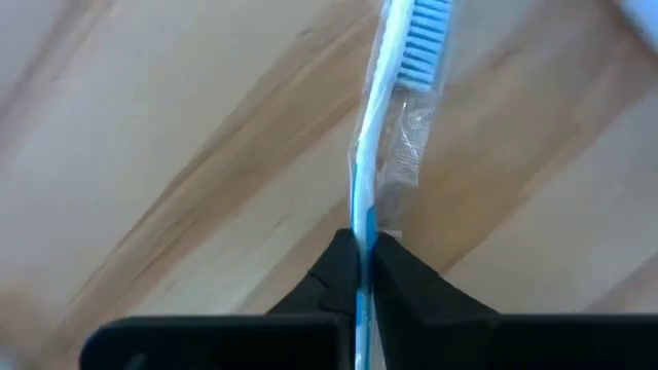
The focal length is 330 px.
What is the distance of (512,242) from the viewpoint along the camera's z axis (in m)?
0.106

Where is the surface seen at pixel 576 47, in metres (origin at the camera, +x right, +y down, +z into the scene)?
(0.069, -0.039, 0.092)

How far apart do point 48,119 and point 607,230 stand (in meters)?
0.178

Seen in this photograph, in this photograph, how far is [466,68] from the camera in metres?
0.095

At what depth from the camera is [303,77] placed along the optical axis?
0.318 feet

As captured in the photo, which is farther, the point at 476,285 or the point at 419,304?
the point at 476,285

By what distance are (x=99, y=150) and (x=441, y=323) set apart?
109 mm

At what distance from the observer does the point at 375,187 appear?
10.3cm

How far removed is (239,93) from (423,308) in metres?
0.077

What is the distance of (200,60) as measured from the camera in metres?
0.097

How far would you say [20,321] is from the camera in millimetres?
118

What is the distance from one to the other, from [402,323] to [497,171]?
58 millimetres

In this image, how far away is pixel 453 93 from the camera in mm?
97

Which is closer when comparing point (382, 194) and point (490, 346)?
point (490, 346)

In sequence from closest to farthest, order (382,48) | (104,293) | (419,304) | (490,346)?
1. (490,346)
2. (419,304)
3. (382,48)
4. (104,293)

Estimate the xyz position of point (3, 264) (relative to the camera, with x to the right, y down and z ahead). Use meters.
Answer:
(-0.112, 0.026, 0.113)

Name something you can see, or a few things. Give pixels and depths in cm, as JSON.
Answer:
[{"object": "blue toothbrush", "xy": [382, 113], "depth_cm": 9.7}]

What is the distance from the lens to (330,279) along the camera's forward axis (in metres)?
0.073
